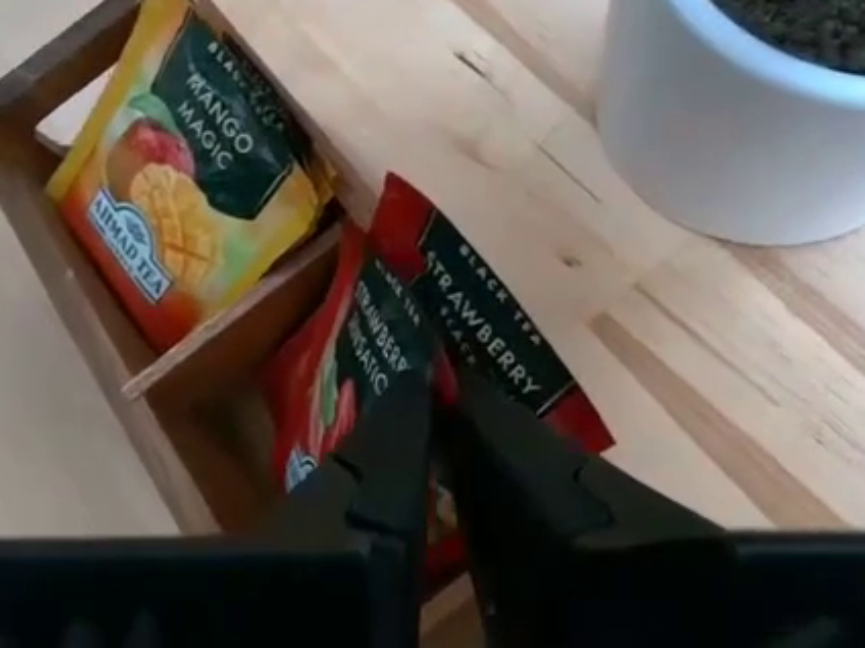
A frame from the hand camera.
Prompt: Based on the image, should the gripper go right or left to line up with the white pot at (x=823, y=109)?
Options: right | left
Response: right

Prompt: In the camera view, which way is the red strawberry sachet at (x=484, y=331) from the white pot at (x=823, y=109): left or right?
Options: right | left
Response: left

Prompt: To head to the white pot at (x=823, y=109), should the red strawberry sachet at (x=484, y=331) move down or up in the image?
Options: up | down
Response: up

